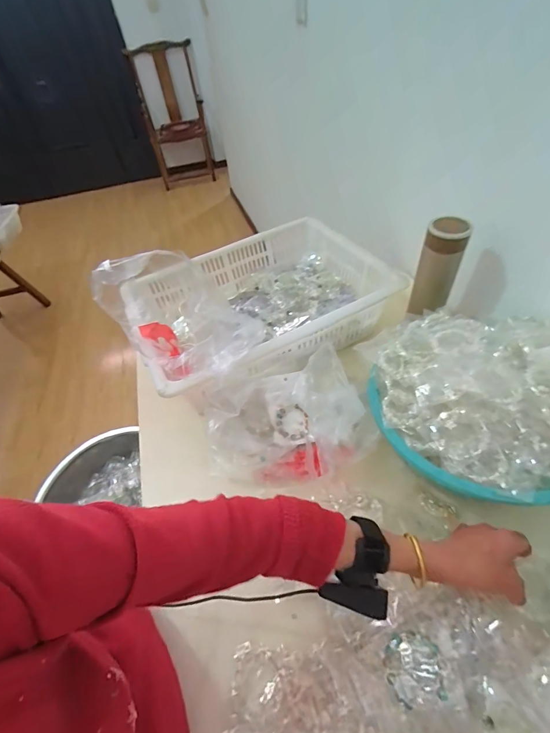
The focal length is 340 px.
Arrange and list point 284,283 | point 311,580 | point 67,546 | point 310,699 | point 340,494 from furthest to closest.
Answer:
point 284,283, point 340,494, point 310,699, point 311,580, point 67,546

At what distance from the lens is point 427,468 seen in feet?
1.400

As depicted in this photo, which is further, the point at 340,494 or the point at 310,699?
the point at 340,494

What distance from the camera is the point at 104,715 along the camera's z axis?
0.719 ft

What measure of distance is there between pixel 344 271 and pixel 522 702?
27.92 inches

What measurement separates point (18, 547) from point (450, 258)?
0.712 metres

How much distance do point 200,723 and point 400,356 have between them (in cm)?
51.3

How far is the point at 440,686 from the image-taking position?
0.319 metres

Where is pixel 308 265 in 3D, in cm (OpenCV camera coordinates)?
(8.1, -24.8, 82.3)

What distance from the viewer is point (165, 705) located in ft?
1.100

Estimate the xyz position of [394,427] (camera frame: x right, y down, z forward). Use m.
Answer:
(0.159, 0.081, 0.448)

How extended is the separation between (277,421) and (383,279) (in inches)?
14.40

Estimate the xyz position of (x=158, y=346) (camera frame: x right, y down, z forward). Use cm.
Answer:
(-19.7, -3.4, 56.6)

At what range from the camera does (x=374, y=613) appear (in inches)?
13.21

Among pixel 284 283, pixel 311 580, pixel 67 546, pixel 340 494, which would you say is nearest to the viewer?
pixel 67 546

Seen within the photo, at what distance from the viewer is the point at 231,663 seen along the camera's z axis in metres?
0.392

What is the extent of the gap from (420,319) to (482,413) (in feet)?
0.644

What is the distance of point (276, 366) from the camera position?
24.98 inches

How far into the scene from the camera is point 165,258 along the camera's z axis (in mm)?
644

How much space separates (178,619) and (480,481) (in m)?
0.411

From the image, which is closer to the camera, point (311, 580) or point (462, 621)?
point (311, 580)

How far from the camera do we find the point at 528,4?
58.5 centimetres

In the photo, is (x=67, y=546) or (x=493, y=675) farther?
(x=493, y=675)
